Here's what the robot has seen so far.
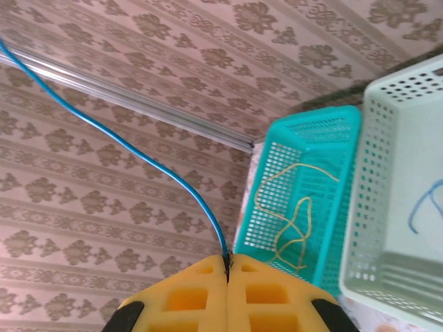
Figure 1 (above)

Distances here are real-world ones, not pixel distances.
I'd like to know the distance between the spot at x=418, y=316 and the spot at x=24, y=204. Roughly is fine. Roughly 33 inches
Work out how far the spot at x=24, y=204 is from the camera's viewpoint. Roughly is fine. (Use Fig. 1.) Roughly 27 inches
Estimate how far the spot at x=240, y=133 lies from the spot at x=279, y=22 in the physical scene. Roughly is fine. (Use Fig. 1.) Roughly 21 inches
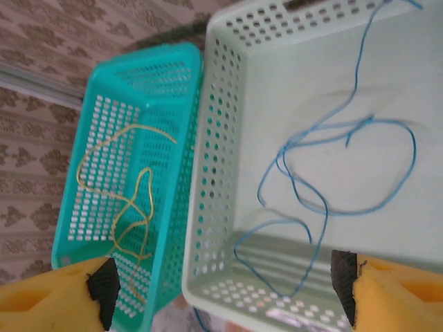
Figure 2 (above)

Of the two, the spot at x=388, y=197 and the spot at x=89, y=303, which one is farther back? The spot at x=388, y=197
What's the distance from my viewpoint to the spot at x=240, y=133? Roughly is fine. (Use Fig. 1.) Roughly 37 inches
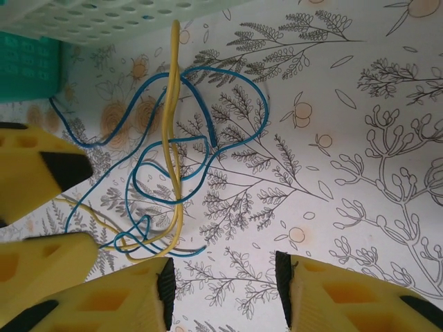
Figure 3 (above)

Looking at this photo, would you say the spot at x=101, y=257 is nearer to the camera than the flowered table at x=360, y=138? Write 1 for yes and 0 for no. 0
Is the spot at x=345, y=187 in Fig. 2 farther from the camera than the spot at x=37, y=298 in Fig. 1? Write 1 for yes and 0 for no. 0
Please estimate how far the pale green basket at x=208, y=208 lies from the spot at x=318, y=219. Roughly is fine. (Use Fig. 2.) Roughly 5 inches
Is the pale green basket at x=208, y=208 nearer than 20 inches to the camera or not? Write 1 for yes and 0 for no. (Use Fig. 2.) 1
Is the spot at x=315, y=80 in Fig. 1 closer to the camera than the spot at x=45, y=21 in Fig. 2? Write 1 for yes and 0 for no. 0
